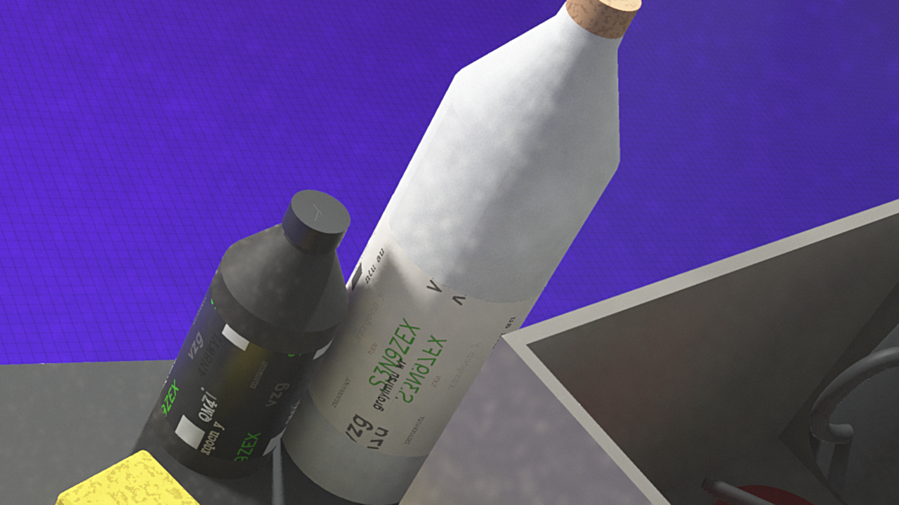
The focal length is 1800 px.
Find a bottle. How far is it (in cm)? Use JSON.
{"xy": [463, 249], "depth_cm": 84.5}
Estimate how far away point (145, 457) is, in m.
0.859
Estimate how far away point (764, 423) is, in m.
1.093
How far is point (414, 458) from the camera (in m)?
0.937
